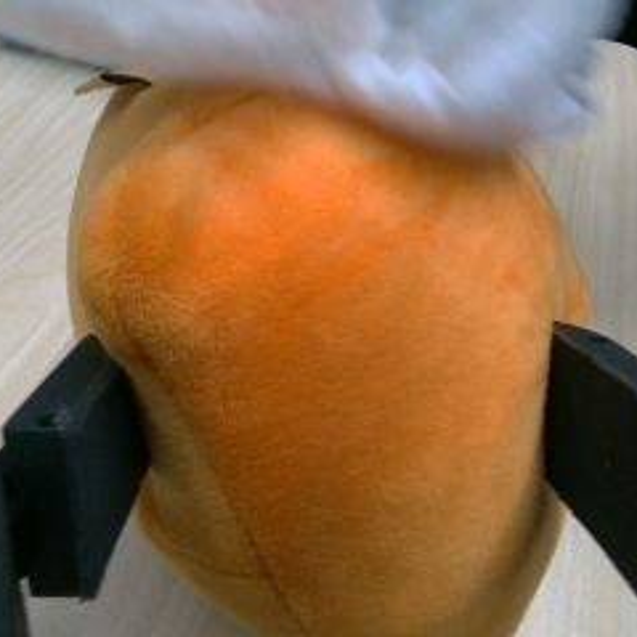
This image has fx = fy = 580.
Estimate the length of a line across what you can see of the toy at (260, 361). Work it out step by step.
True span: about 6.0 cm
Opposite edges: (107, 352), (544, 380)
Span in pixels = sqrt((544 - 107)^2 + (380 - 352)^2) = 438 px
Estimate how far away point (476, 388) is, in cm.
7.3
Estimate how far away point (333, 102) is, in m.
0.069
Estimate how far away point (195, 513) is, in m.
0.079
